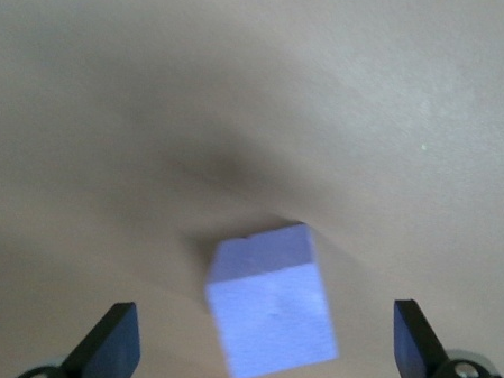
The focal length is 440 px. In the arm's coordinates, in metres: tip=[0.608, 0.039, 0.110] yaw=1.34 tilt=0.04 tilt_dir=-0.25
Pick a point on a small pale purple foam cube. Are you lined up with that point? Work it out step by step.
Small pale purple foam cube: at (271, 314)
Where the gripper would land: (276, 212)
Gap right in the image ~ -0.002 m
Gap up in the image ~ -0.040 m
Image right, in the arm's axes = (cos(yaw), sin(yaw)) = (cos(1.34), sin(1.34)) = (0.229, 0.973)
Image up, in the arm's axes = (-sin(yaw), cos(yaw)) = (-0.973, 0.229)
Move = gap right * image right + gap up * image up = -0.002 * (0.229, 0.973) + (-0.040) * (-0.973, 0.229) = (0.038, -0.011) m
Target = tip + move = (0.608, 0.039) + (0.038, -0.011) = (0.646, 0.028) m
Distance to move = sqrt(0.038**2 + (-0.011)**2) = 0.040 m
Lined up (within 0.02 m)? 0.040 >= 0.02, so no
